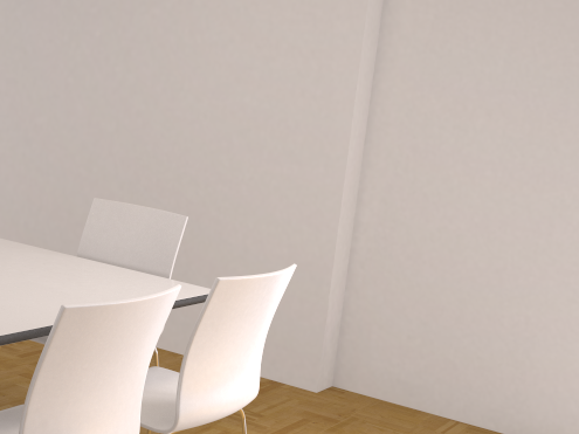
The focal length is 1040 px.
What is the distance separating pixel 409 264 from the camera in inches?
204

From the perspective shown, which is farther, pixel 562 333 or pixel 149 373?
pixel 562 333

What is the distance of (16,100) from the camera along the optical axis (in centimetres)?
609

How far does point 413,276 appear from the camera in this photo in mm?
5175

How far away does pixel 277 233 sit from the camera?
5311mm

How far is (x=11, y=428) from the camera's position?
2775mm

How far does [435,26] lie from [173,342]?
2.17 meters

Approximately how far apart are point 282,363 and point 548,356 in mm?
1306

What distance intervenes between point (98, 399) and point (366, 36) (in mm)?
2972

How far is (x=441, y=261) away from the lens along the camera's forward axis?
5107mm

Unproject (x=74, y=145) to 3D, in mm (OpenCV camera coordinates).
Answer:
(-1239, -410, 5900)

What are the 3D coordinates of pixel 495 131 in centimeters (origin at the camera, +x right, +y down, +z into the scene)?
(97, -41, 495)

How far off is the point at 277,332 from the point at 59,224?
5.02 feet

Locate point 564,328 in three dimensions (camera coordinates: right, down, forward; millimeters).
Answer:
(1252, 505, 4851)

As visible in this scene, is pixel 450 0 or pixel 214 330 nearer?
pixel 214 330

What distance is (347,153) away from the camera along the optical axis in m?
5.11

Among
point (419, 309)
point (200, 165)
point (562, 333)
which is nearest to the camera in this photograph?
point (562, 333)

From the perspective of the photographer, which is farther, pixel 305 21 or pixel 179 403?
pixel 305 21

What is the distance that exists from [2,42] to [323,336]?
8.74 ft

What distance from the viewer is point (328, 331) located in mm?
5250

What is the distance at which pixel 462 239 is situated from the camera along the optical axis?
199 inches

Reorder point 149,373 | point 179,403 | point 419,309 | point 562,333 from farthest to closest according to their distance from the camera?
point 419,309 > point 562,333 > point 149,373 > point 179,403

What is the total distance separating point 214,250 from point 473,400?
4.96 ft
